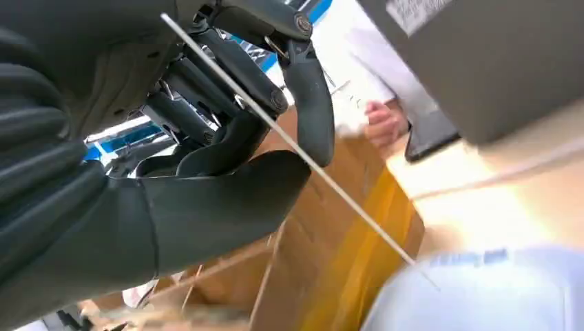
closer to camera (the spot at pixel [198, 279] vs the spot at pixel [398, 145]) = spot at pixel [198, 279]
